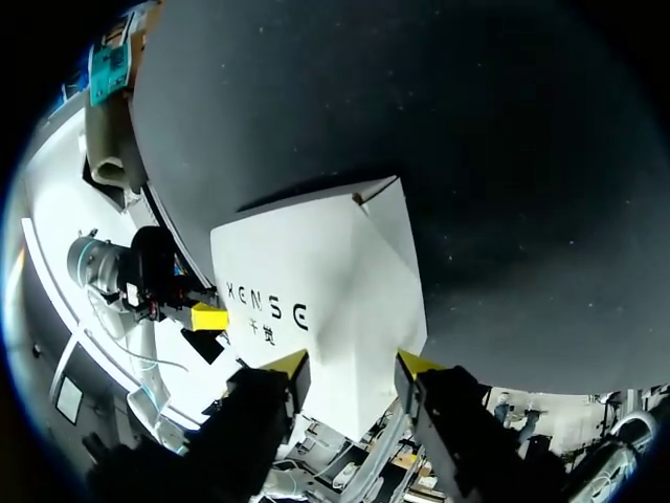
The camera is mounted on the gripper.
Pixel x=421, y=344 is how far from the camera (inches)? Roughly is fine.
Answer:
7 in.
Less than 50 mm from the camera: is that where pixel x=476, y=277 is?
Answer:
No.
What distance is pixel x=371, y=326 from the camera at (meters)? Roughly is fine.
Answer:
0.11 m.
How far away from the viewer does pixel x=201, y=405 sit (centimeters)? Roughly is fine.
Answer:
242 cm.
